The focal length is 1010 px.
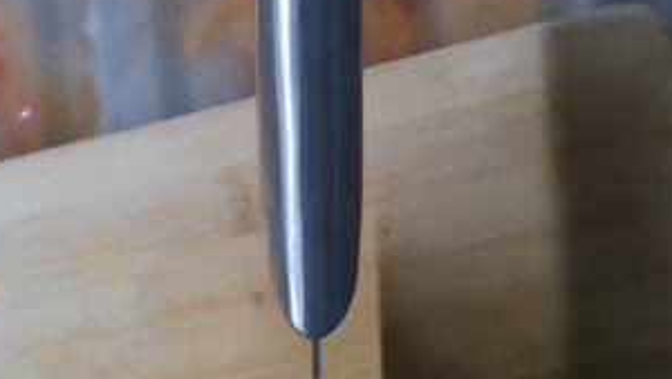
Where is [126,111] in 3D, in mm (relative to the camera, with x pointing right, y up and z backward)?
(-67, 25, -322)

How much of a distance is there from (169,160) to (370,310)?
0.245 feet

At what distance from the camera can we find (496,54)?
290 mm

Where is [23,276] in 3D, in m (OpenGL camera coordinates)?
(-0.095, -0.026, -0.307)

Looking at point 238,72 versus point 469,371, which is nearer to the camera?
point 469,371

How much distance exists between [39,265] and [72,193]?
2.4cm

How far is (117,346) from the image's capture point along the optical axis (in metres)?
0.305

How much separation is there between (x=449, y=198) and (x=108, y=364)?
11.4cm

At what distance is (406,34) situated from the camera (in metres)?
0.311

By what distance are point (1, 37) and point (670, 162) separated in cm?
21.0

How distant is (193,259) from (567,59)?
0.405ft

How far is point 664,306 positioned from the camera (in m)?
0.288

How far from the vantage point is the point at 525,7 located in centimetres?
30.7

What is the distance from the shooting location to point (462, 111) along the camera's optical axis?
0.956 ft

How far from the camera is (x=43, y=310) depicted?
307 millimetres

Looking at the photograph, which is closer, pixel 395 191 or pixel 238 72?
pixel 395 191

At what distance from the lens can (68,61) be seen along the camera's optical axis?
0.324m

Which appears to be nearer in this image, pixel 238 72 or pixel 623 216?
pixel 623 216

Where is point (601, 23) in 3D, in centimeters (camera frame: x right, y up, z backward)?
(7.5, 4.7, -28.6)

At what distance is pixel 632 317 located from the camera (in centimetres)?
28.9

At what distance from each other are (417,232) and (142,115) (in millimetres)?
97
